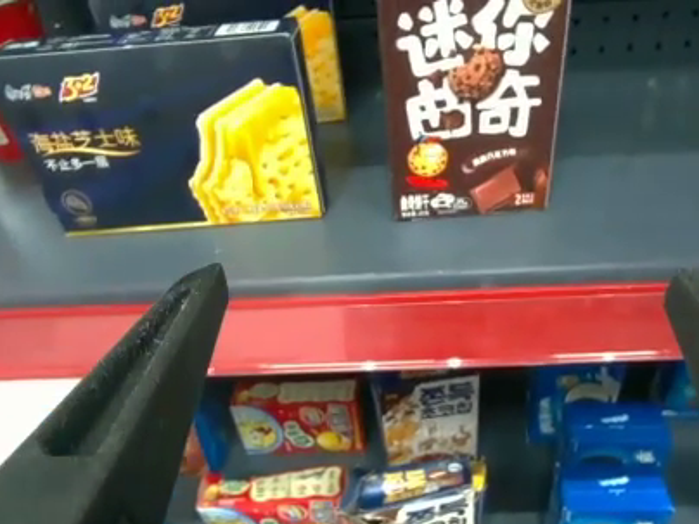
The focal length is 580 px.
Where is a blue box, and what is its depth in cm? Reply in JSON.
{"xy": [611, 509], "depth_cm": 47.2}
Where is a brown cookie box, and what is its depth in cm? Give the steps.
Position in the image: (473, 51)
Edges: (388, 109), (556, 109)
Size in pixels = 556 - 388 = 168 px
True size: about 8.4 cm
Distance from the camera = focal length * true size / size in pixels = 580 * 8.4 / 168 = 29.0 cm
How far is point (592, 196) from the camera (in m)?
0.337
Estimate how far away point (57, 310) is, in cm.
29.2
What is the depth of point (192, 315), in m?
0.108
